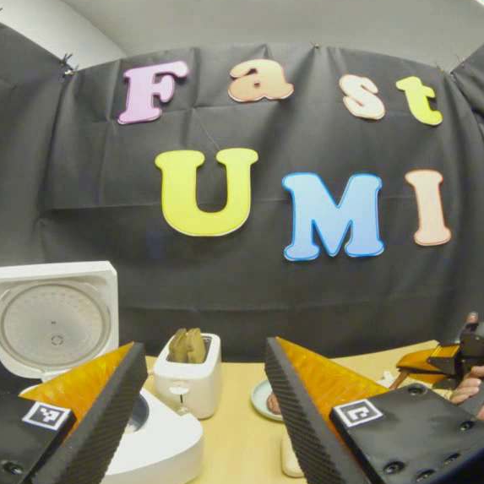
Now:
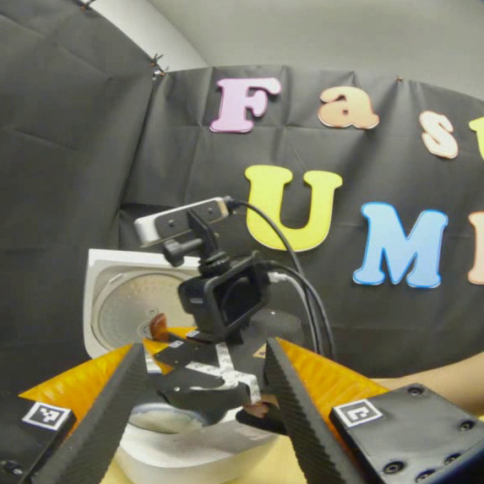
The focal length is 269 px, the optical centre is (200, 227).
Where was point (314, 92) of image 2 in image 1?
[224, 69]
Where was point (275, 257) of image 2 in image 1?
[198, 244]
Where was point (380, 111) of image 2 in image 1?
[295, 79]
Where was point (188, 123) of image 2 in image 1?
[97, 120]
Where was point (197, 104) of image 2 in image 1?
[105, 99]
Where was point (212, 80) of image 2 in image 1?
[119, 72]
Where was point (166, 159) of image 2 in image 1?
[77, 159]
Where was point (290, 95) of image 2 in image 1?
[198, 75]
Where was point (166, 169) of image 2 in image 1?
[79, 170]
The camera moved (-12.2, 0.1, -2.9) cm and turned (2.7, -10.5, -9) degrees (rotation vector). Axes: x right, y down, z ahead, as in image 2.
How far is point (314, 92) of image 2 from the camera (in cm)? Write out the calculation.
In image 1: (224, 69)
Lens distortion: too large to triangulate
Depth by eye ≈ 97.4 cm
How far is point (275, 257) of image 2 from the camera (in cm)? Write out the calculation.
In image 1: (198, 244)
Lens distortion: too large to triangulate
Depth by eye ≈ 92.1 cm
